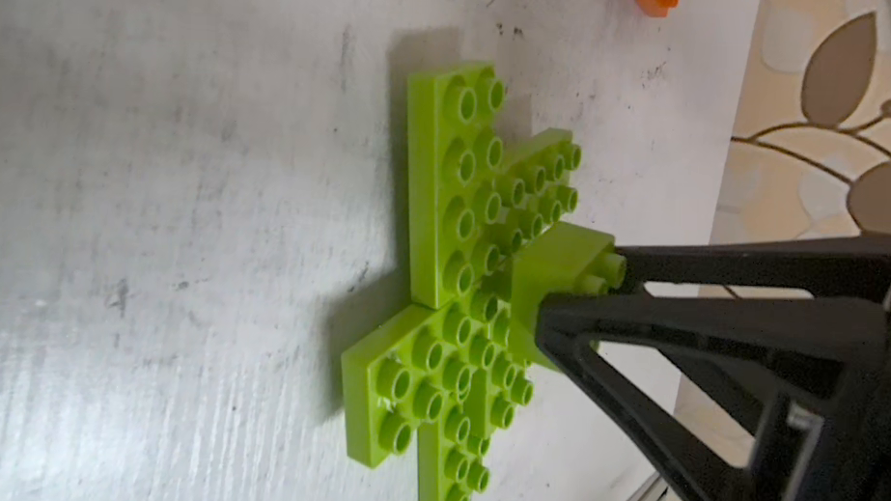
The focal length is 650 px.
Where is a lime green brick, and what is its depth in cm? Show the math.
Location: (568, 260)
Endpoints: (511, 335), (600, 232)
Apparent span = √((600 − 511)² + (335 − 232)²) = 136 px
True span ≈ 4.2 cm
Distance from the camera = focal length × true span ÷ apparent span = 650 × 4.2 ÷ 136 = 20.1 cm
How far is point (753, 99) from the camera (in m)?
0.691
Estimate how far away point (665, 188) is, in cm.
45.1
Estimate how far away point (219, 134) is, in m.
0.136
